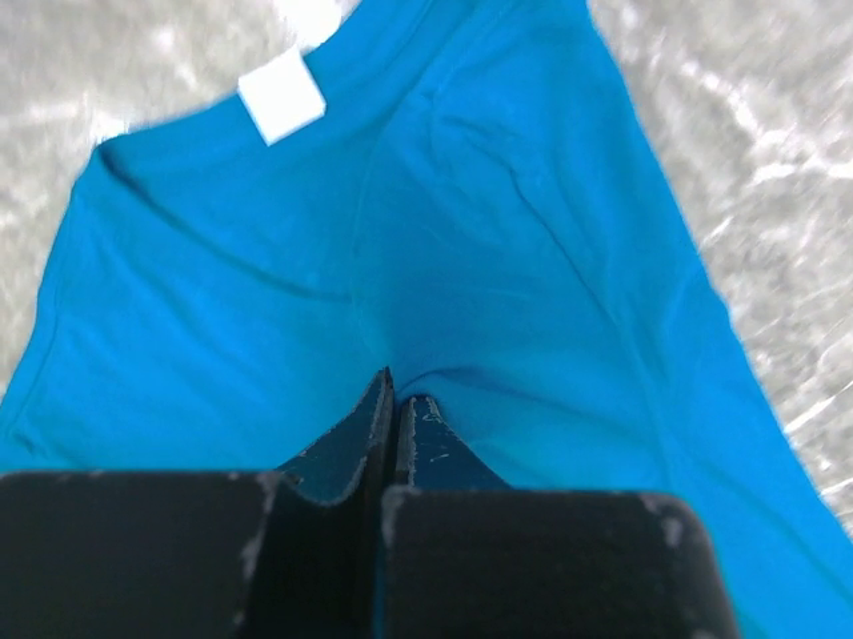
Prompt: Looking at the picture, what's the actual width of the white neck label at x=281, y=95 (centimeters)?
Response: Best guess: 2.9 cm.

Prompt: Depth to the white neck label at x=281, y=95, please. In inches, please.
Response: 8.1 in or so.

